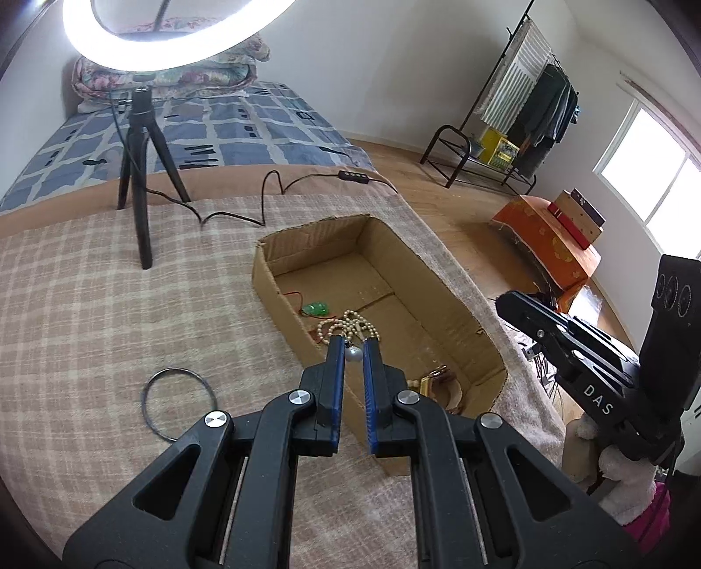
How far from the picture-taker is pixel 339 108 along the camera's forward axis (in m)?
1.469

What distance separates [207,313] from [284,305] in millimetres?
94

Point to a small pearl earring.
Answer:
(353,355)

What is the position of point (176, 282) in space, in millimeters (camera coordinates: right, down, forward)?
(-189, 7, 248)

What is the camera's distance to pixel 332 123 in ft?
5.058

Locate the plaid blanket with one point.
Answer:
[88,307]

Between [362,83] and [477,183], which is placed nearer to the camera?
[362,83]

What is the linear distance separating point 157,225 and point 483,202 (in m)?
2.037

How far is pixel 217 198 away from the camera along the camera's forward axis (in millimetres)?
357

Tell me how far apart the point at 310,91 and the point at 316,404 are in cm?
166.5

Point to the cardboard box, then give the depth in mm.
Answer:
[281,302], 217 mm

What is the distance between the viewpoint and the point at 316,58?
1.129 m

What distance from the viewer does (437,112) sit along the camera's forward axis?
5.758ft

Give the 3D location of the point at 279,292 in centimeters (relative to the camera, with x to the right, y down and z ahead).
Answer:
(-5.9, 1.3, 21.5)

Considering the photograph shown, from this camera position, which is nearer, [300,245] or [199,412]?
[199,412]

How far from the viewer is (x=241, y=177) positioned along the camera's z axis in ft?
1.340

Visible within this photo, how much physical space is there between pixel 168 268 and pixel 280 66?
1.402 m

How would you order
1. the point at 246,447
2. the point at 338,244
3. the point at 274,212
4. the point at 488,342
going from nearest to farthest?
the point at 246,447 → the point at 488,342 → the point at 338,244 → the point at 274,212

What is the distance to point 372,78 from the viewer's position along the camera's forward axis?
136.0 cm

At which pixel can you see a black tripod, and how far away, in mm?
(140, 175), 209 mm

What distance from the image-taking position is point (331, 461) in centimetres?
19.2
